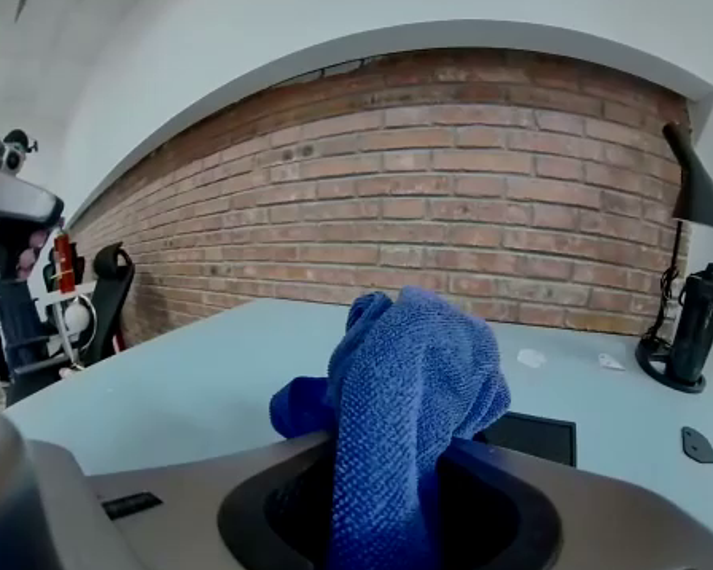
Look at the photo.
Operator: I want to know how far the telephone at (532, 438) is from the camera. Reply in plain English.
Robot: Roughly 92 mm from the viewpoint.
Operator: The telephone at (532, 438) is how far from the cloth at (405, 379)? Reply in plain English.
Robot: My estimate is 96 mm.
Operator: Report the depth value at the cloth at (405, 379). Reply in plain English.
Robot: About 71 mm.
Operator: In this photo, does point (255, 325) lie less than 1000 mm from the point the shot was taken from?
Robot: yes
